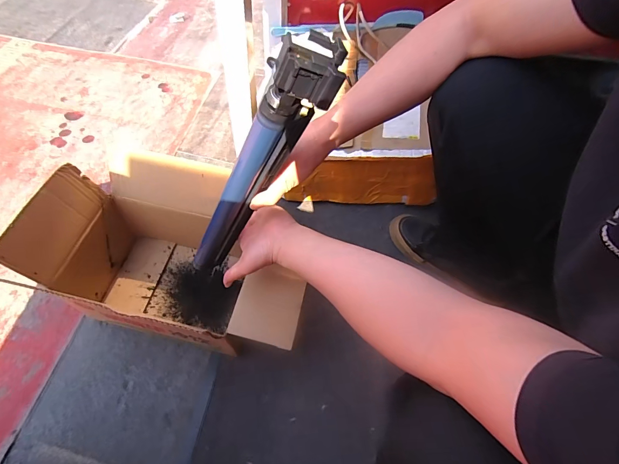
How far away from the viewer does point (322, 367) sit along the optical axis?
2.004 feet

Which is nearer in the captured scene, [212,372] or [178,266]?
[212,372]

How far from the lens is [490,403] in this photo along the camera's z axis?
21.4cm

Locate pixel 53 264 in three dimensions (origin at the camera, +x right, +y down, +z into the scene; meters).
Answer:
(-0.414, 0.051, 0.514)

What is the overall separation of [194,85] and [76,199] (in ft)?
2.081

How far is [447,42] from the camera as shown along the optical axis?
36.3 centimetres

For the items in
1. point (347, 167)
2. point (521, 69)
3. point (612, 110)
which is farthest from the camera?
point (347, 167)

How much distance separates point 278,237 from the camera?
17.02 inches

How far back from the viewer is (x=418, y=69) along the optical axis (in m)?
0.381

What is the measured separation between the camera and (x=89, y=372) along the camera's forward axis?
1.951ft

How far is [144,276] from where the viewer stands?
679 millimetres

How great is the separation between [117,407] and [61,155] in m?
0.654

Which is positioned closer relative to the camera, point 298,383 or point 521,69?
point 521,69

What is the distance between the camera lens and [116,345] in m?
0.629

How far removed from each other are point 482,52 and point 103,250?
694 mm

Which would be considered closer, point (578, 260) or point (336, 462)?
point (578, 260)

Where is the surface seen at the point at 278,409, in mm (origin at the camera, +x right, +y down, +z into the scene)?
(-55, 306, 573)

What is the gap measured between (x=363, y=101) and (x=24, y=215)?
522 mm

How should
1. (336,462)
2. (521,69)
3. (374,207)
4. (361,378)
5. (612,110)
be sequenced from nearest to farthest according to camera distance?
(612,110) → (521,69) → (336,462) → (361,378) → (374,207)

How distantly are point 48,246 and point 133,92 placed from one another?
0.681 m

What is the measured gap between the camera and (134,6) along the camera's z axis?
1226 mm

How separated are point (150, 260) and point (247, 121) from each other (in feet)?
1.482

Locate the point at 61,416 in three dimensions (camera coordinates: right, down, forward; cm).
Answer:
(-42.2, 31.4, 55.0)
